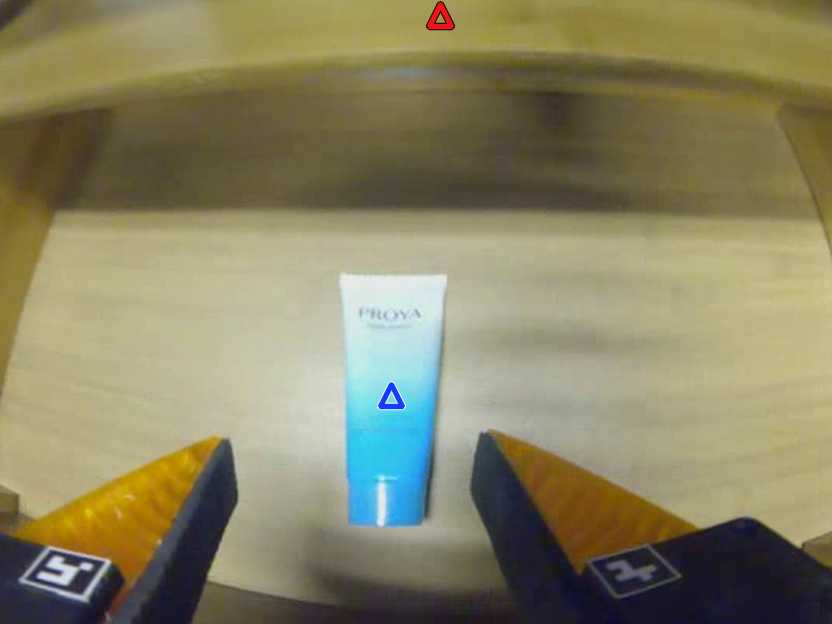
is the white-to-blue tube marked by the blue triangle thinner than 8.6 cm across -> yes
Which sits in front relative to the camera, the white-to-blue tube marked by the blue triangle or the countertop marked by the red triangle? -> countertop
